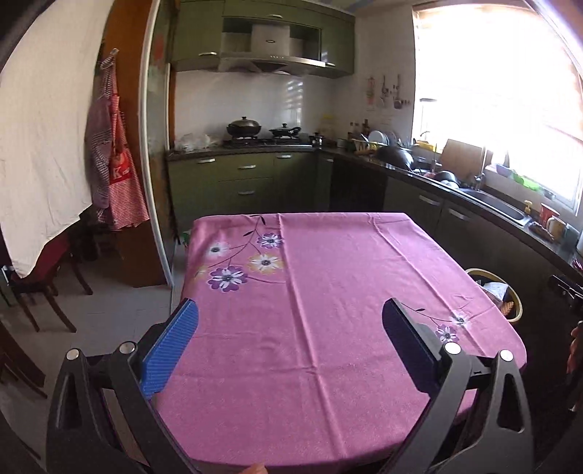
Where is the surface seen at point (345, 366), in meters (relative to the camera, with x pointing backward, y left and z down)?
(-0.243, -0.070, 0.161)

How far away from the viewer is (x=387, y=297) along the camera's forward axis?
14.04 inches

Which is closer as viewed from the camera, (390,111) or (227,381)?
(227,381)

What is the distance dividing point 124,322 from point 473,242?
1.893 metres

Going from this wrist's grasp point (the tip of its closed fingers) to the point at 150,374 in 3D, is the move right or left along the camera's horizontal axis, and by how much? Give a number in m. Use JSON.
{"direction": "left", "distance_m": 0.051}

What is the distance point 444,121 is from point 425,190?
2.864ft

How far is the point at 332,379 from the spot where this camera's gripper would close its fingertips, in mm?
172

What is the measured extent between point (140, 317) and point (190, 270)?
105.7cm

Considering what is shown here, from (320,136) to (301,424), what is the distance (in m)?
2.237

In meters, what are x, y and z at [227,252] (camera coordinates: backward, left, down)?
(-0.468, 0.131, 0.029)

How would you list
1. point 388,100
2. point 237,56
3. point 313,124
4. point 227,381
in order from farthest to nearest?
point 313,124 → point 388,100 → point 237,56 → point 227,381

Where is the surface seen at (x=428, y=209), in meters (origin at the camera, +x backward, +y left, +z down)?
(-0.942, -0.683, -0.142)

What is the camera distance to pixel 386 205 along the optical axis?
122.5 centimetres

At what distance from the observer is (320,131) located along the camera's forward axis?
2332 millimetres

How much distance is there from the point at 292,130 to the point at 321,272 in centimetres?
181.4

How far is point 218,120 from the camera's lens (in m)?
1.914

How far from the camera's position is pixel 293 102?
2.085m

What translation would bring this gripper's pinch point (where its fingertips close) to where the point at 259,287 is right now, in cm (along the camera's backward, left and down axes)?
(-24.4, 4.9, 4.8)

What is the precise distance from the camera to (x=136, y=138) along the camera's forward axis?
88.9cm

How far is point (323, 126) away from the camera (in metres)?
2.301

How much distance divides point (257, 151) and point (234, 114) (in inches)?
24.72

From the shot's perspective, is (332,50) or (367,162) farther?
(332,50)

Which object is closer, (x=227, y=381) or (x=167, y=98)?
(x=227, y=381)

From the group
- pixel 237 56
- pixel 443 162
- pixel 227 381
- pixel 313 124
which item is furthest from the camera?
pixel 313 124

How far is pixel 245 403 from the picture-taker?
19.6 cm

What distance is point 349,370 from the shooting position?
9.36 inches

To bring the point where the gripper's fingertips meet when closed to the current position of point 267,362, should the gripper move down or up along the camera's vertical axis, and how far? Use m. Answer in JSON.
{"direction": "down", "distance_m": 0.118}
